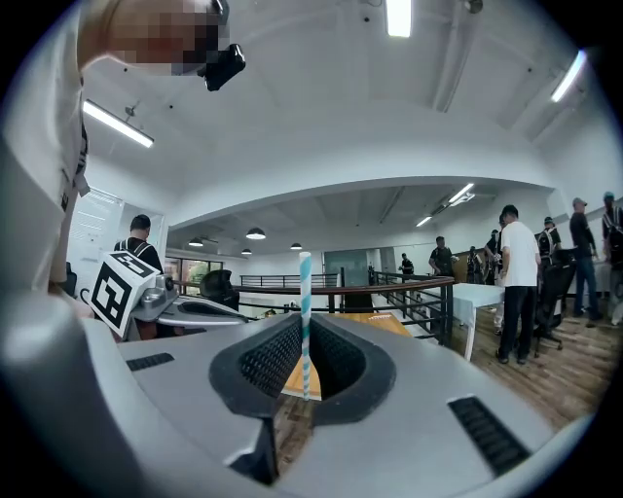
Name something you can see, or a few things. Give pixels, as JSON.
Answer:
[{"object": "teal-and-white striped straw", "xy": [305, 292]}]

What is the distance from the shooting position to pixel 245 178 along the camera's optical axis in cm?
211.2

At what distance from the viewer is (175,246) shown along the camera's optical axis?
495.4cm

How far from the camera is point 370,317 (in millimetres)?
1175

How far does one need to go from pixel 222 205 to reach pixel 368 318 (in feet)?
8.320

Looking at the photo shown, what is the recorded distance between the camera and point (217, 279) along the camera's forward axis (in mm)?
959

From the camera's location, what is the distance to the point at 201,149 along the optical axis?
247.5 cm

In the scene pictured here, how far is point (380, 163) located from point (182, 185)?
13.642 feet

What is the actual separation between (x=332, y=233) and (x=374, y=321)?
6465 mm

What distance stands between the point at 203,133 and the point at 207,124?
248mm

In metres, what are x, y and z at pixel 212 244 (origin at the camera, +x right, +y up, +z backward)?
(-4.181, 0.009, -5.665)

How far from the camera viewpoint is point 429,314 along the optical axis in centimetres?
197.4

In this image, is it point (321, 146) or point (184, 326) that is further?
point (321, 146)

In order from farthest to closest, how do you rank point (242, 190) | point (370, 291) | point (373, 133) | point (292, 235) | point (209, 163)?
point (292, 235)
point (209, 163)
point (242, 190)
point (373, 133)
point (370, 291)

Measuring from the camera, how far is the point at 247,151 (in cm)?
222.5

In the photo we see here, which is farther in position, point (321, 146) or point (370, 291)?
point (321, 146)

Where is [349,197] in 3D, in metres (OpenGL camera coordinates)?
(1.404, 1.645, -4.914)

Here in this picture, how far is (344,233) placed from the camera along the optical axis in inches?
285.81
